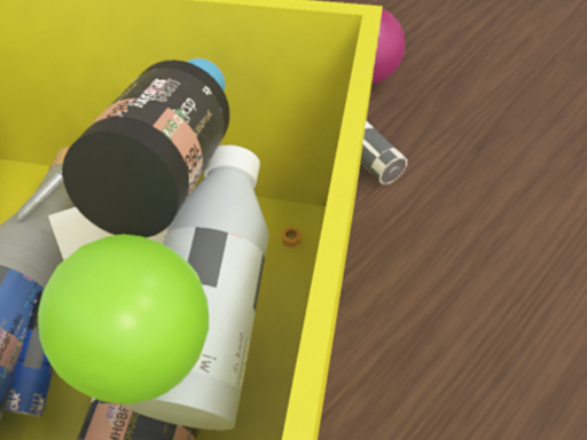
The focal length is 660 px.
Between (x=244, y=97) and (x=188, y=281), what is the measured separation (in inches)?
7.81

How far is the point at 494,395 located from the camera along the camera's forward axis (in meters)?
0.412

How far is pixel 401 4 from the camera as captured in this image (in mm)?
666

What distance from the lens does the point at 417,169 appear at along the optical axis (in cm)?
52.7

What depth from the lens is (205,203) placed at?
0.332 m

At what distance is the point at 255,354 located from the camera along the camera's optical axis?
42.0 cm

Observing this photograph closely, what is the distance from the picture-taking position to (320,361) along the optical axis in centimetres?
23.5

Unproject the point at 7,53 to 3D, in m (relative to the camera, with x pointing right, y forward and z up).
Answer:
(-0.194, 0.429, 0.114)

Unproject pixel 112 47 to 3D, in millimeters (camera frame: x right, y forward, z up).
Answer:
(-116, 411, 111)

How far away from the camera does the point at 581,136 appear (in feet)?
1.809

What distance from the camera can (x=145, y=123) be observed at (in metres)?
0.287

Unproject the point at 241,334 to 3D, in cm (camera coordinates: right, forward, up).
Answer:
(-2.5, 31.4, -5.4)

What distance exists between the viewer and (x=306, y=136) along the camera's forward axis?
444 millimetres
